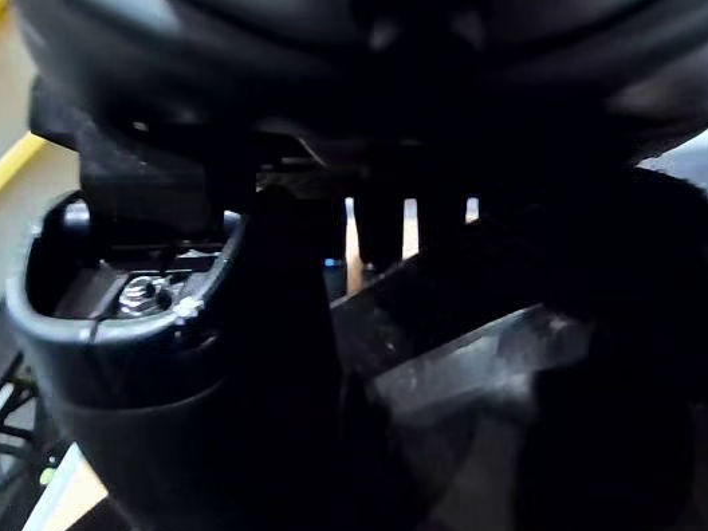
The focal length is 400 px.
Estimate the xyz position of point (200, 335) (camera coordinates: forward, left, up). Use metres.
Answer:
(0.058, 0.021, -0.010)

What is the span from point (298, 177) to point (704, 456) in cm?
10.9

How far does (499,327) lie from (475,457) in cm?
3.2

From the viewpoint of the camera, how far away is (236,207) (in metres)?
0.07

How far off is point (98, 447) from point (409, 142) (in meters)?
0.07

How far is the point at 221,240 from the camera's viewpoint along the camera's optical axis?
66mm

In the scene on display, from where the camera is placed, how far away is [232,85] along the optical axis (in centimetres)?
5.5

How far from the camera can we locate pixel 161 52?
0.170ft

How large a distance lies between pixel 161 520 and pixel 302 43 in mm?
75

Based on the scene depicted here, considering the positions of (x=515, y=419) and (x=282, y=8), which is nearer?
(x=282, y=8)

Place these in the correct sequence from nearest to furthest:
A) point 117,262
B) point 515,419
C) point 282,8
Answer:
point 282,8
point 117,262
point 515,419

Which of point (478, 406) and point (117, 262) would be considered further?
point (478, 406)

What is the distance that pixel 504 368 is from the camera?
10.2 cm

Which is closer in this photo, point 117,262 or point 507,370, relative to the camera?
point 117,262

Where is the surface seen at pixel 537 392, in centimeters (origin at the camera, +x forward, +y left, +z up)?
(9.9, -4.5, -3.1)

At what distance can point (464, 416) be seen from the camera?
10.0 centimetres

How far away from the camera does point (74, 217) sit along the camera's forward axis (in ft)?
0.22

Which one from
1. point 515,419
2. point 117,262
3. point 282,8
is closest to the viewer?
point 282,8

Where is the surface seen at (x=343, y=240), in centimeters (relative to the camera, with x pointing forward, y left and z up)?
(9.5, 0.2, 0.6)

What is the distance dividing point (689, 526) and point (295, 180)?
113 mm

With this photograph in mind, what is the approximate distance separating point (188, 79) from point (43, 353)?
0.136ft

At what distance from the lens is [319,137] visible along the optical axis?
2.47 inches

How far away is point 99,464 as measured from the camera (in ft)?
0.22
